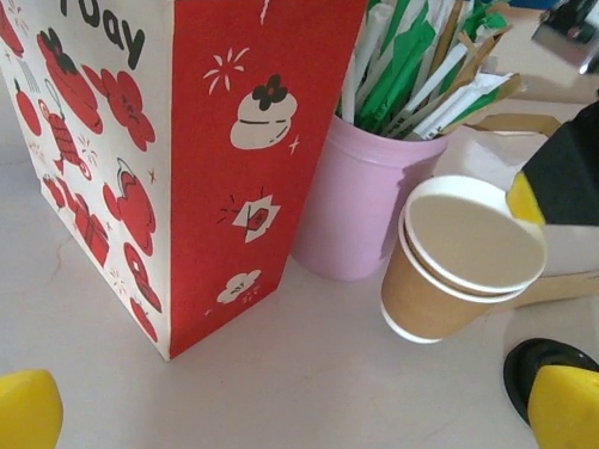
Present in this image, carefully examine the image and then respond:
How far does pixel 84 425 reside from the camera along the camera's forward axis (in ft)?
0.99

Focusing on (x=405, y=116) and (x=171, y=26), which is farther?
(x=405, y=116)

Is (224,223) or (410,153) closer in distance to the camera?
(224,223)

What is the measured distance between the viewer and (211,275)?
0.956 ft

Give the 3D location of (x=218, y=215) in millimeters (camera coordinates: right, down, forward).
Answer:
(-44, -5, 253)

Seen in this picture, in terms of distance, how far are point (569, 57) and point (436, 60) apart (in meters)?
0.08

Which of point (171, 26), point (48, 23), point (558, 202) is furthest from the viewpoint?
point (558, 202)

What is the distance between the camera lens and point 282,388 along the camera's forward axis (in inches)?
13.59

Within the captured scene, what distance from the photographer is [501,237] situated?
0.30m

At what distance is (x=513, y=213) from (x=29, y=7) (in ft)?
0.97

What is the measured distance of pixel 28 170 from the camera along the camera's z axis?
437 mm

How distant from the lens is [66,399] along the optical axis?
312 millimetres

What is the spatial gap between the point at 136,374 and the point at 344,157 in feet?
0.70

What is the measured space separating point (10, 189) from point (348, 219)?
30.7 centimetres

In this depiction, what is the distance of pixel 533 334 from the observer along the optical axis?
41.8cm

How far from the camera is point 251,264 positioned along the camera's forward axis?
0.32 metres

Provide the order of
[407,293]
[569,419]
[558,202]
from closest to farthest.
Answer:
[569,419]
[558,202]
[407,293]

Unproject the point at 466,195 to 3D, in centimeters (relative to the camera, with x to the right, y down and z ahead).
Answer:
(11.1, -1.9, 31.3)

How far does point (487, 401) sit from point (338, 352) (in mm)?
120

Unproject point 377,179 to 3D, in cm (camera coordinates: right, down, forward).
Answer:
(5.4, -3.2, 33.2)

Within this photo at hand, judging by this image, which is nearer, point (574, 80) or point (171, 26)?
point (171, 26)

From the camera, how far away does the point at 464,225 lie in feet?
0.99

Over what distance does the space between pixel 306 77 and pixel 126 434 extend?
0.827 ft
